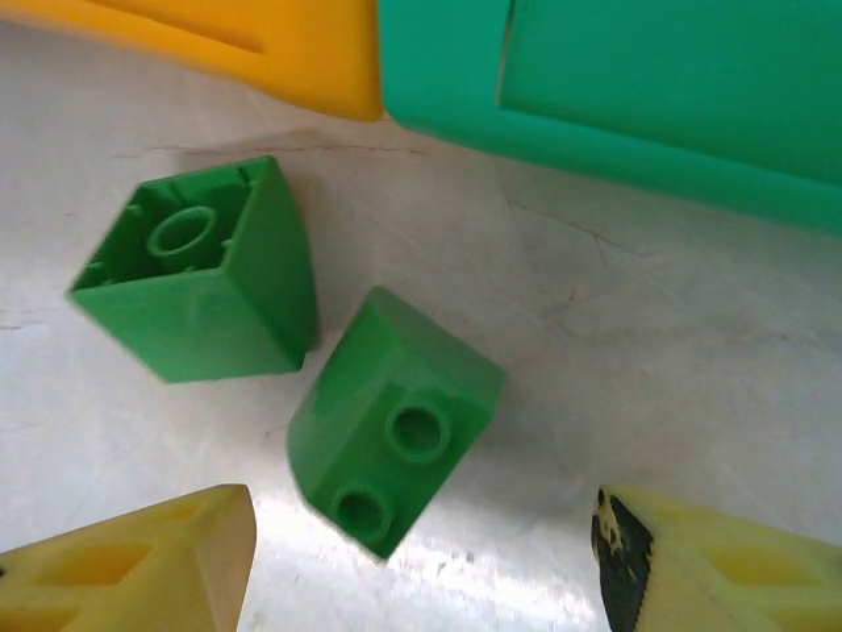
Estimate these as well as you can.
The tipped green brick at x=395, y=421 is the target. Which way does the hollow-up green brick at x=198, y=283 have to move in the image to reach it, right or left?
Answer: Right
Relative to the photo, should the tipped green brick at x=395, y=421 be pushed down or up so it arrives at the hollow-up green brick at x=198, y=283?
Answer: Up
